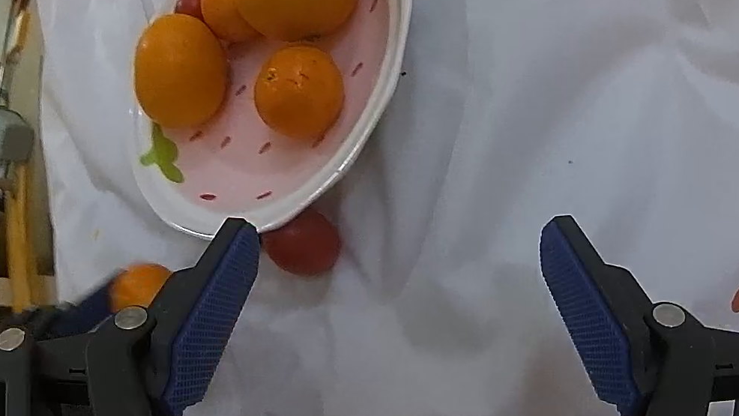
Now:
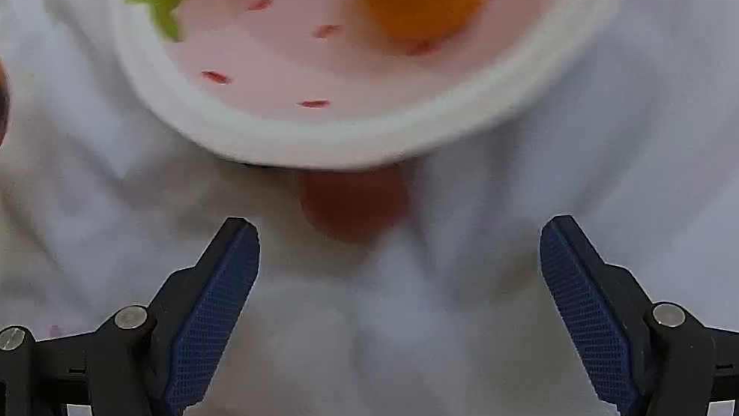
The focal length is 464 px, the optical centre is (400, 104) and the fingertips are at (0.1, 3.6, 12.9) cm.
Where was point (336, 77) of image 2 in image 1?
[274, 175]
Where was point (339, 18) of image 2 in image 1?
[270, 137]
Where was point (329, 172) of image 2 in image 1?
[274, 230]
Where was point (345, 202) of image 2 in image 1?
[300, 249]
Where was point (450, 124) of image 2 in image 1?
[326, 179]
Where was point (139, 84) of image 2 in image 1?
[162, 214]
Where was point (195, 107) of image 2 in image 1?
[201, 219]
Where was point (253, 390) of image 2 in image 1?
[282, 396]
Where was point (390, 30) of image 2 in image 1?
[294, 136]
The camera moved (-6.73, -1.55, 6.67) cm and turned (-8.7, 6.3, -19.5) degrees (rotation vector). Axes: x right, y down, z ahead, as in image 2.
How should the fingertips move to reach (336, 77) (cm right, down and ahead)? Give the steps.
Match in image 1: (274, 175)
Lens distortion: small
Without the rotation = (274, 175) rotated by (8.7, -6.3, 19.5) degrees = (214, 50)
Shift in x = 214 - 336 = -122 px
Pixels from centre = 214 - 400 = -186 px
Depth = (focal length * move right - pixels from centre * move ahead) / shift = (464 * (-6.73) - (-186) * 6.67) / (-122) = (-3122.72 - (-1240.62)) / (-122) = -1882.1 / (-122) = 15.4 cm
Right of the camera = (x - centre x) * depth / focal length = (336 - 400) * 15.4 / 464 = -2.1 cm
Down from the camera = (y - centre y) * depth / focal length = (77 - 104) * 15.4 / 464 = -0.9 cm
From the fingertips = (right, down, depth) - fingertips = (-2.1, -0.9, 15.4) - (0.1, 3.6, 12.9) = (-2.2, -4.5, 2.5) cm
Is that point where the fingertips would close? no
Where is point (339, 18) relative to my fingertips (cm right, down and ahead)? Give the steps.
Match in image 1: (270, 137)
Lens distortion: small
Without the rotation = (270, 137) rotated by (8.7, -6.3, 19.5) degrees = (221, 11)
Shift in x = 221 - 339 = -118 px
Pixels from centre = 221 - 400 = -179 px
Depth = (focal length * move right - pixels from centre * move ahead) / shift = (464 * (-6.73) - (-179) * 6.67) / (-118) = (-3122.72 - (-1193.93)) / (-118) = -1928.79 / (-118) = 16.3 cm
Right of the camera = (x - centre x) * depth / focal length = (339 - 400) * 16.3 / 464 = -2.1 cm
Down from the camera = (y - centre y) * depth / focal length = (18 - 104) * 16.3 / 464 = -3.0 cm
From the fingertips = (right, down, depth) - fingertips = (-2.1, -3.0, 16.3) - (0.1, 3.6, 12.9) = (-2.2, -6.6, 3.4) cm
Is that point where the fingertips would close? no
